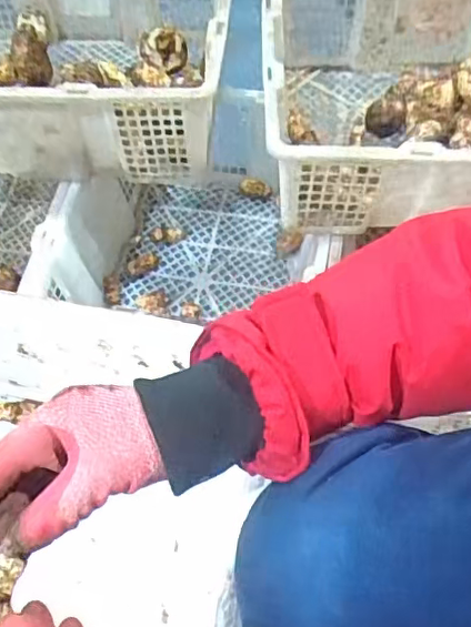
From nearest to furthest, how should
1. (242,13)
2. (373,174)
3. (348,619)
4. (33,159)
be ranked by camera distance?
(348,619) → (373,174) → (33,159) → (242,13)

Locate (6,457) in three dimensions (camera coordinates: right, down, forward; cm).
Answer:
(-12.0, 7.6, 32.3)

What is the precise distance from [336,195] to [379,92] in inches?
10.02

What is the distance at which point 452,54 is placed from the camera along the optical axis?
3.059ft

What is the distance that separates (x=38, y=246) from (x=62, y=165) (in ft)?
0.38

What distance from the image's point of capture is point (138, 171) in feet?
2.79

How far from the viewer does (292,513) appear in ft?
1.07

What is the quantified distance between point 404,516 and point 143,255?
2.416 ft

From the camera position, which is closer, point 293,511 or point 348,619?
point 348,619

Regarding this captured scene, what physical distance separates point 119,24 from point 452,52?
1.644ft

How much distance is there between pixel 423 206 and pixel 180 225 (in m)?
0.40

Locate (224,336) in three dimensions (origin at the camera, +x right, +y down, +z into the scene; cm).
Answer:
(-0.6, 1.3, 34.7)

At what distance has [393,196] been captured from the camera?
75.3 cm

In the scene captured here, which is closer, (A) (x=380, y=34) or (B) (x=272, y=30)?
(B) (x=272, y=30)

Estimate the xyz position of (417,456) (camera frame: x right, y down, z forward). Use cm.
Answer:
(10.0, 7.9, 34.9)

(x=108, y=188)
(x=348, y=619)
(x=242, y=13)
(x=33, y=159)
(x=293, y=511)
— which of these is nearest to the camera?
(x=348, y=619)

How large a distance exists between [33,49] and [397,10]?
0.49 meters

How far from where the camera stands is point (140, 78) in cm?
87.6

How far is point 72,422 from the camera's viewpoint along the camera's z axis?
33.2cm

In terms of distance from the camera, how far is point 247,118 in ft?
3.27

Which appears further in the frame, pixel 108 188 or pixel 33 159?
pixel 108 188

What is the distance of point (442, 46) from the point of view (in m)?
0.93

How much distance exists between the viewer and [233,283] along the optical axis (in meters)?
0.97
